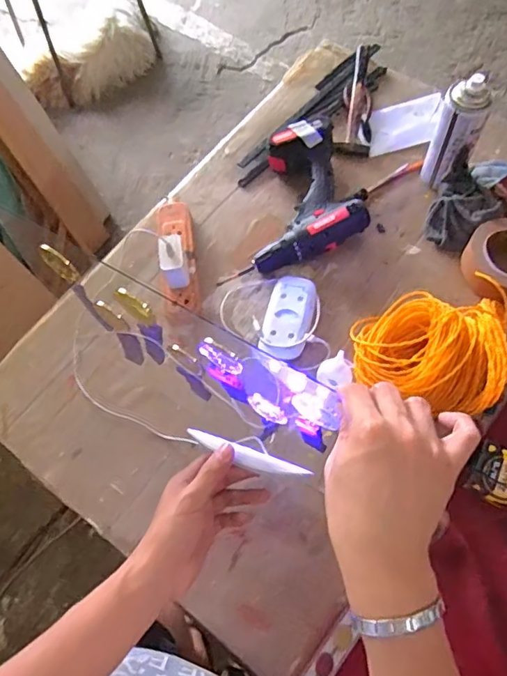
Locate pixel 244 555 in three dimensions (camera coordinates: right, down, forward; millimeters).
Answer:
(-11, 264, 640)

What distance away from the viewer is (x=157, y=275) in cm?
81.8

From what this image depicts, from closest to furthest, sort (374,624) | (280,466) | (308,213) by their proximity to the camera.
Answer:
(374,624) → (280,466) → (308,213)

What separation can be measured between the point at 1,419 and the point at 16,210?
0.90 metres

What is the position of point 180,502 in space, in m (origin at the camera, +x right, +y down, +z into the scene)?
(-0.062, 0.140, 0.450)

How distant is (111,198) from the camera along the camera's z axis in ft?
5.93

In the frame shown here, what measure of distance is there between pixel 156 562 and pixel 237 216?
56.3 cm

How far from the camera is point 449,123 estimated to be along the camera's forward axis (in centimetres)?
74.8

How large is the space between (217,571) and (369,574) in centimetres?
35.7

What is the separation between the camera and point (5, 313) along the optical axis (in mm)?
1438

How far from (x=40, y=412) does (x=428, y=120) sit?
784 mm

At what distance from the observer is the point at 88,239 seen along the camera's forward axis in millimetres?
1640

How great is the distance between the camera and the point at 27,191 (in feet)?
4.71

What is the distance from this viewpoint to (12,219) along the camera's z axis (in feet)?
4.75

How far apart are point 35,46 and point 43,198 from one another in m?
0.95

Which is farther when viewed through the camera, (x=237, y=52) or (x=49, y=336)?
(x=237, y=52)

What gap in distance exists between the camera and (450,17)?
2.16 meters

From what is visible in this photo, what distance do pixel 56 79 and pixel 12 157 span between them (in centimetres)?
75.3

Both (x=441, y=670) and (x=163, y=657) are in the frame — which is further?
(x=163, y=657)

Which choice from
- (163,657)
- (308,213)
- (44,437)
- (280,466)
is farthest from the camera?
(308,213)

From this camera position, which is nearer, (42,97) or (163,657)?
(163,657)

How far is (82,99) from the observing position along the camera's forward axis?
1950mm

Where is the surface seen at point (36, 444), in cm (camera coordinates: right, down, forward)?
(-29.2, 14.4, 71.1)
